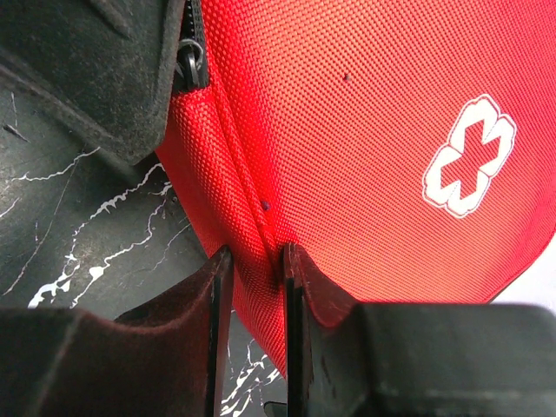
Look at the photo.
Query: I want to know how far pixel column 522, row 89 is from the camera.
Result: Roughly 0.171 m
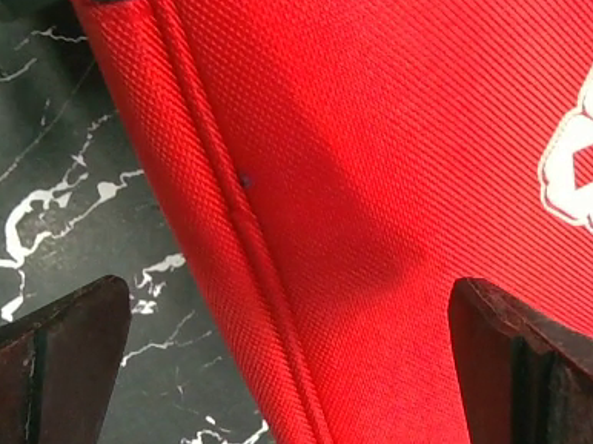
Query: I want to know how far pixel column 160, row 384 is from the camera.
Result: Roughly 0.269 m
